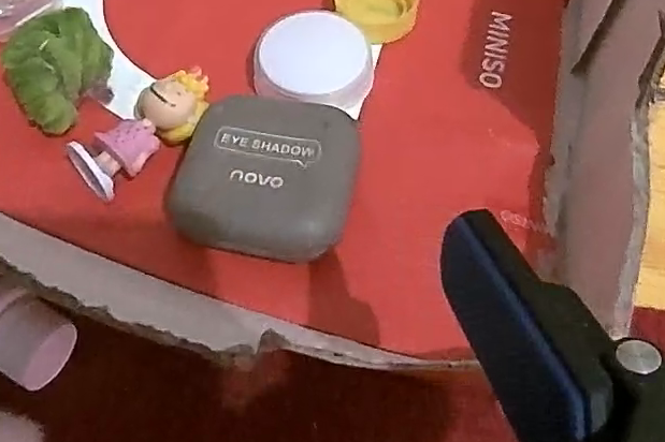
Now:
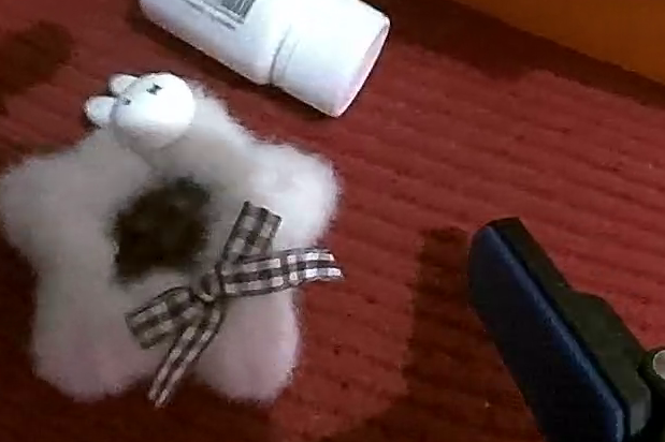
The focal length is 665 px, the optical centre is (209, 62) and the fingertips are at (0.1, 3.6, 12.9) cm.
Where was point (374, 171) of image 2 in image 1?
[70, 427]
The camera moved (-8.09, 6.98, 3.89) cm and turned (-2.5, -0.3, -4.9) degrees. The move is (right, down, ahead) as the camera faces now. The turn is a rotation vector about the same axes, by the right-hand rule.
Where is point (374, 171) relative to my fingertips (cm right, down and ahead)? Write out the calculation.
In image 1: (70, 427)
Lens distortion: too large to triangulate
Depth by eye: about 13.0 cm
Right of the camera = (x - centre x) * depth / focal length = (374 - 209) * 13.0 / 665 = 3.2 cm
Down from the camera = (y - centre y) * depth / focal length = (171 - 62) * 13.0 / 665 = 2.1 cm
From the fingertips = (right, down, depth) - fingertips = (3.2, 2.1, 13.0) - (0.1, 3.6, 12.9) = (3.1, -1.5, 0.1) cm
Would the fingertips close on that exact spot? maybe
